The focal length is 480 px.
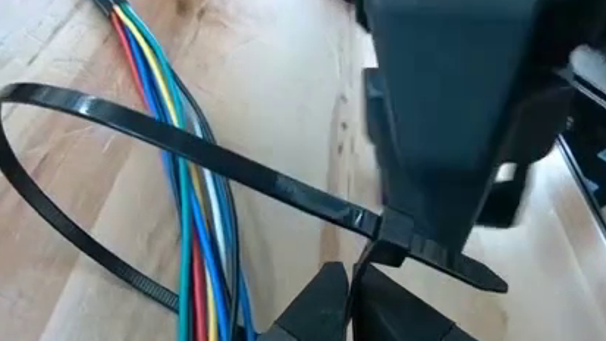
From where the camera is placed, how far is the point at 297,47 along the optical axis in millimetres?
285

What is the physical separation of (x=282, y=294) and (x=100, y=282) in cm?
5.9

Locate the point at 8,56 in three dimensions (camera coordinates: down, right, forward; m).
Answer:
(-0.040, -0.104, 0.168)

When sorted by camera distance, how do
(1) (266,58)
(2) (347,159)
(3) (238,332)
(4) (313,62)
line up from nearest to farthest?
(3) (238,332), (2) (347,159), (1) (266,58), (4) (313,62)

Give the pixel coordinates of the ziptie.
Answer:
[121, 118]

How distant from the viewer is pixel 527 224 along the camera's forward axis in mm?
290

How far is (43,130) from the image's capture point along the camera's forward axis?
0.154m

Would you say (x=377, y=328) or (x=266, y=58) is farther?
(x=266, y=58)

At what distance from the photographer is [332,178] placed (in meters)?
0.218

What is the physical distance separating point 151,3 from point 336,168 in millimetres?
121

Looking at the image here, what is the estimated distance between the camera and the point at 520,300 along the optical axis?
0.757ft

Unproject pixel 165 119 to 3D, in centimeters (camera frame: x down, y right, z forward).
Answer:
(-1.9, -5.3, 18.4)

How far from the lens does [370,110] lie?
13.4 cm

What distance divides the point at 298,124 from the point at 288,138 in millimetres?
15

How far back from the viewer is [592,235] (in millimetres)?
329

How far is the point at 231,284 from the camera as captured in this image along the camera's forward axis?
0.480 feet

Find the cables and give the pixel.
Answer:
(203, 250)

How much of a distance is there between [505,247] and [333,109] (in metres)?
0.120

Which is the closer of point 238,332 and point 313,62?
point 238,332
